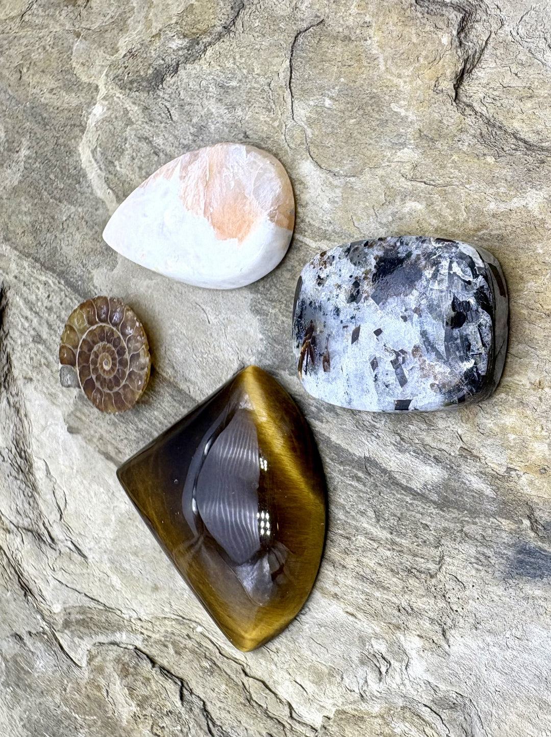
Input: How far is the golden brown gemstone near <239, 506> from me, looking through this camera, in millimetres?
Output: 150 mm
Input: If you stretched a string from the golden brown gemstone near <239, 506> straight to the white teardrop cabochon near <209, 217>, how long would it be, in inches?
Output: 1.8 in
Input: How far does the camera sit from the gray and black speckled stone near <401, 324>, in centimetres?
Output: 13.4 cm
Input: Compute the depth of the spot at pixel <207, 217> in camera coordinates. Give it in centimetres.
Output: 15.4 cm
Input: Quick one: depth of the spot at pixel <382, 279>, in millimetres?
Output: 136 mm
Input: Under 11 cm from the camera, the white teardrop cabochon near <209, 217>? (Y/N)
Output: N
